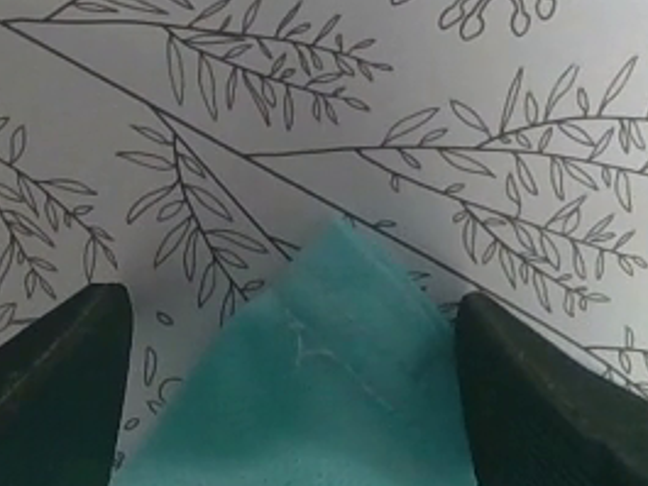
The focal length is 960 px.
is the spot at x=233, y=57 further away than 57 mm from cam yes
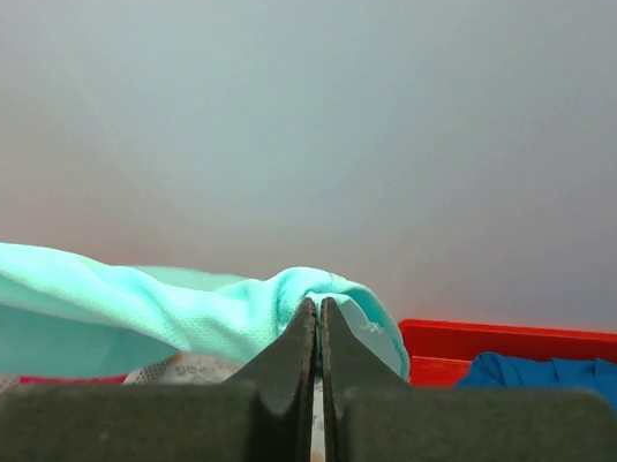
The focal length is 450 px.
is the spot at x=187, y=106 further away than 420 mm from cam yes
